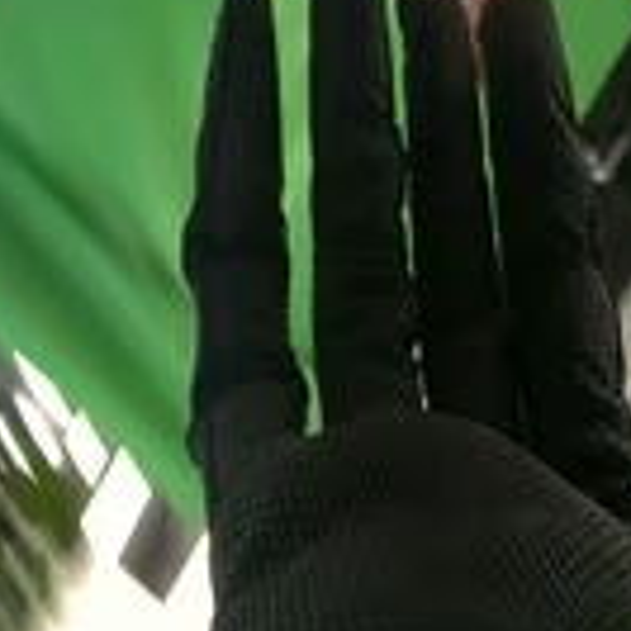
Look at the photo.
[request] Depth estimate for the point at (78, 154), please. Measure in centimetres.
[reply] 98.4cm
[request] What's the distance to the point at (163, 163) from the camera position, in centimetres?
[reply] 101.0cm
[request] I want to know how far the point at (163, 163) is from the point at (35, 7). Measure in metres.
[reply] 0.236m
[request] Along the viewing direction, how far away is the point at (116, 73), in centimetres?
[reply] 95.7cm
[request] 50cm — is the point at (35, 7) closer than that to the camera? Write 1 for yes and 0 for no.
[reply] 0
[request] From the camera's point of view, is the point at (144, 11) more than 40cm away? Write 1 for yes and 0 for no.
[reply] 1
